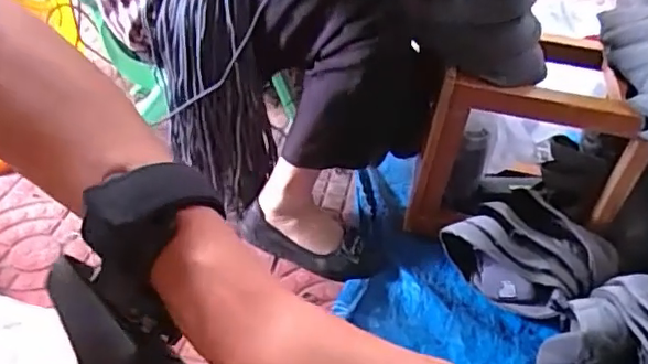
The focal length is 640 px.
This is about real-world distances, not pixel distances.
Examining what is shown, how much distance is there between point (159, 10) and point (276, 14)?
0.163 meters

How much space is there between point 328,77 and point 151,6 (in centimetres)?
25.6

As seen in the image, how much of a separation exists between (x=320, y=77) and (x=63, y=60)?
59.3 cm

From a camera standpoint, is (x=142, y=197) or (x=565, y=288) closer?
(x=142, y=197)

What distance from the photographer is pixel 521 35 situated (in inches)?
35.17

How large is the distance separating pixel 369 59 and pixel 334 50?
0.051 metres

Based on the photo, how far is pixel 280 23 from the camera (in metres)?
0.819

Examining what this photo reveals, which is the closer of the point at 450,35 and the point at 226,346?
the point at 226,346

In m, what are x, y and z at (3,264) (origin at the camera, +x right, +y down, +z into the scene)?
(-0.479, 0.123, 0.961)

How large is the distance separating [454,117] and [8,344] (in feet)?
2.257

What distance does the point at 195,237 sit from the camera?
222 millimetres

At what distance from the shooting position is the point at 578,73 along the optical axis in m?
1.019

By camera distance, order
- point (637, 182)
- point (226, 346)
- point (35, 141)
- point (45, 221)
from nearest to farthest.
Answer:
point (226, 346)
point (35, 141)
point (637, 182)
point (45, 221)

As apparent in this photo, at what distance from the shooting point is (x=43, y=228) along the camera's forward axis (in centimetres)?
103.9

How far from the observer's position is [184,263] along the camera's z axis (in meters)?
0.217

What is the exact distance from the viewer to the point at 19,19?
27.5 centimetres

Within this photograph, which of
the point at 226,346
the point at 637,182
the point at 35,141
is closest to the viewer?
the point at 226,346

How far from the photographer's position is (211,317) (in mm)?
208

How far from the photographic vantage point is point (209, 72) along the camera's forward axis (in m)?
0.870

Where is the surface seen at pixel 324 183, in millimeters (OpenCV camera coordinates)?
(1, 3, 1172)

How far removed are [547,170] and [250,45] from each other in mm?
553

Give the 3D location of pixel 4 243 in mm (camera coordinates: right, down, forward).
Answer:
(-492, 94, 991)
